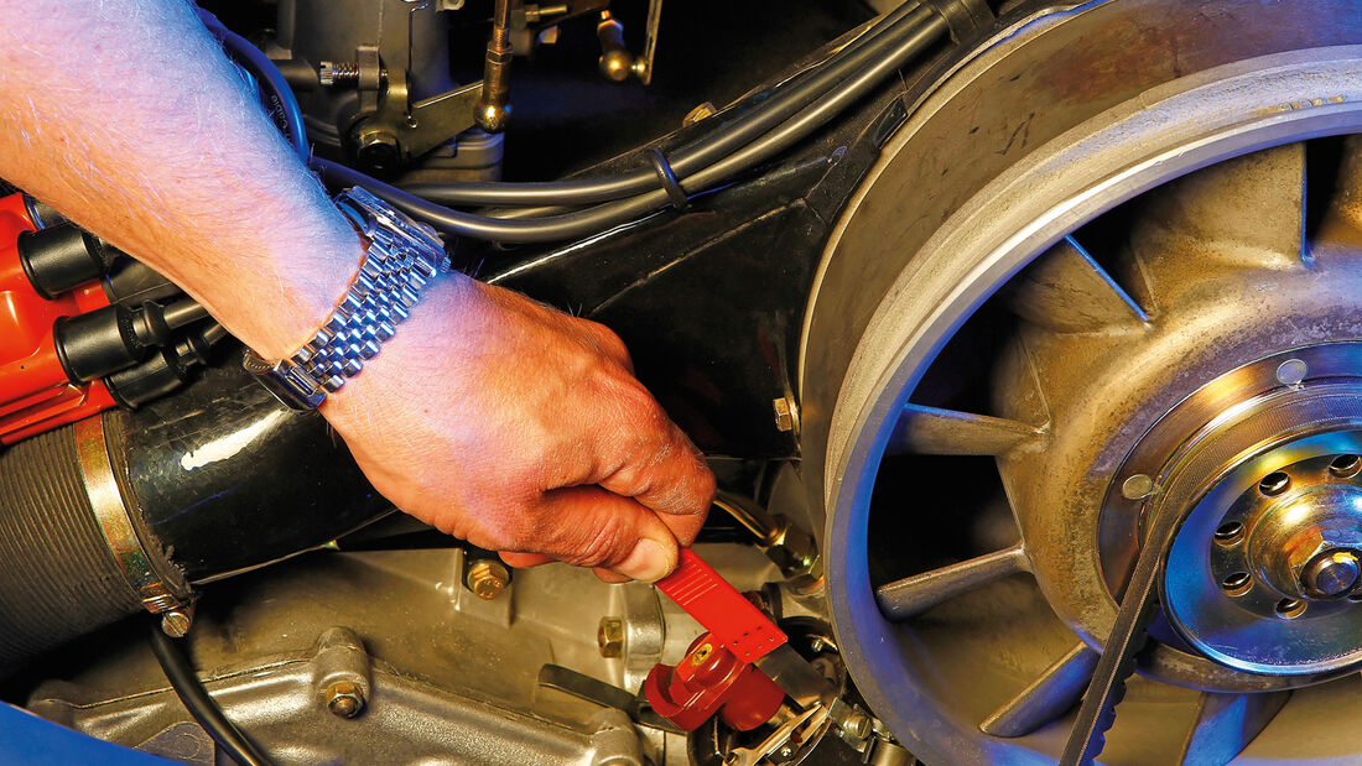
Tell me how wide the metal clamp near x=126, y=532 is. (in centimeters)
1.0 cm

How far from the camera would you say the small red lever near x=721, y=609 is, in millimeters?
497 mm

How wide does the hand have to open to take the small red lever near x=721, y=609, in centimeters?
1.6 cm

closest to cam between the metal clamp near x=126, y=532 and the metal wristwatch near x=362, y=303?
the metal wristwatch

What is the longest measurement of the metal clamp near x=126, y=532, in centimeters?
7.6 cm

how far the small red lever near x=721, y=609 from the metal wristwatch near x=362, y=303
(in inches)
6.6 in

